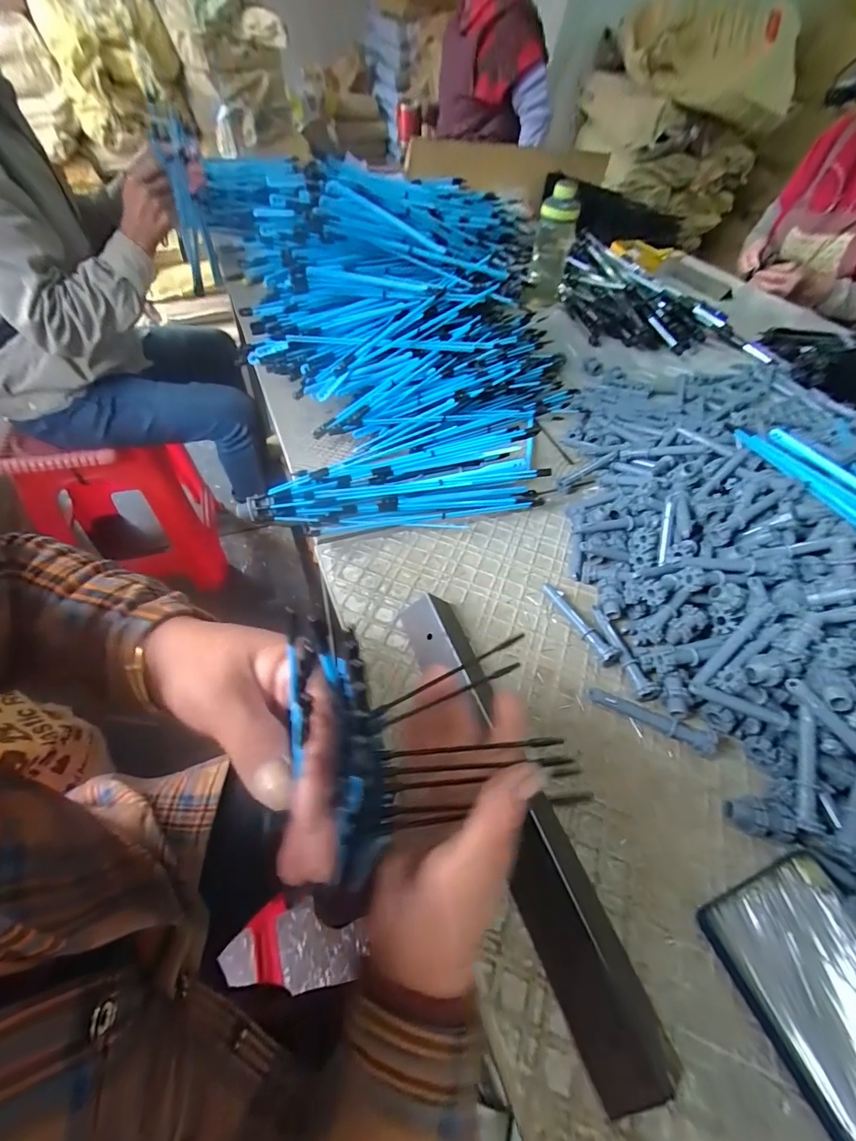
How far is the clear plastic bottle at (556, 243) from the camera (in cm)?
87.4
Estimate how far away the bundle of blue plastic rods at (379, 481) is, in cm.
47.3
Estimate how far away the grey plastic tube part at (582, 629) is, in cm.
41.0
